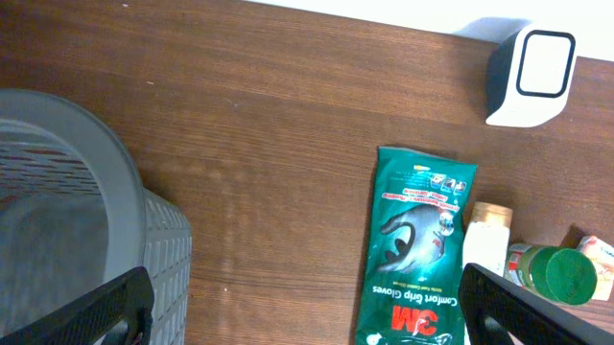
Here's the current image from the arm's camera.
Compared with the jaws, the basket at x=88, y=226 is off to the left.
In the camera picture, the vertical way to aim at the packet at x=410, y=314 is down.
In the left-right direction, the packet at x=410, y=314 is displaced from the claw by 0.133 metres to the right.
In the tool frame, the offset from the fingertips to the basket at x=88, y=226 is 0.282 metres to the left, 0.164 metres down and 0.254 metres forward.
